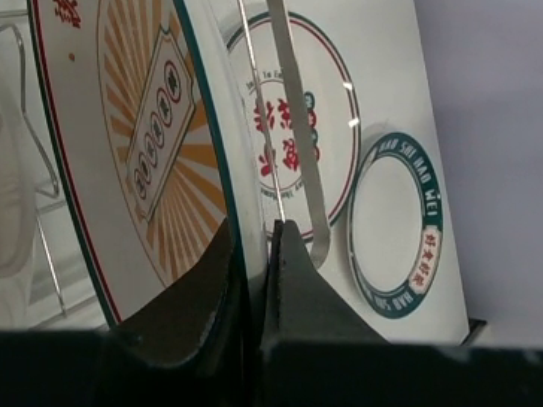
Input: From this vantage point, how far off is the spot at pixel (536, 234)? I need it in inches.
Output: The camera is 29.9 in from the spot at pixel (536, 234).
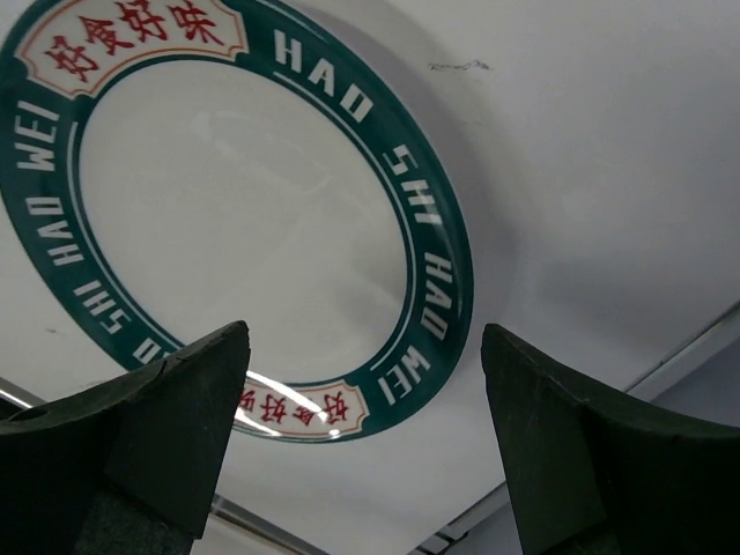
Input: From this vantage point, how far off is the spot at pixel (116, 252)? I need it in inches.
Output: The camera is 8.3 in from the spot at pixel (116, 252).
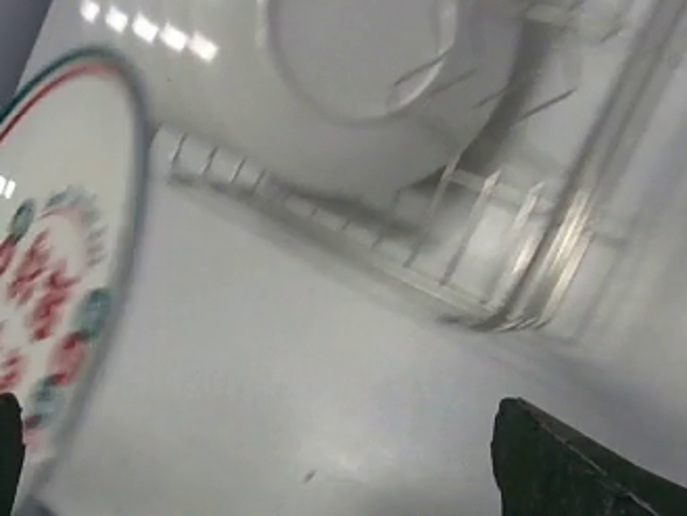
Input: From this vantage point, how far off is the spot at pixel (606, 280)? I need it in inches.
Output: The camera is 18.7 in from the spot at pixel (606, 280).
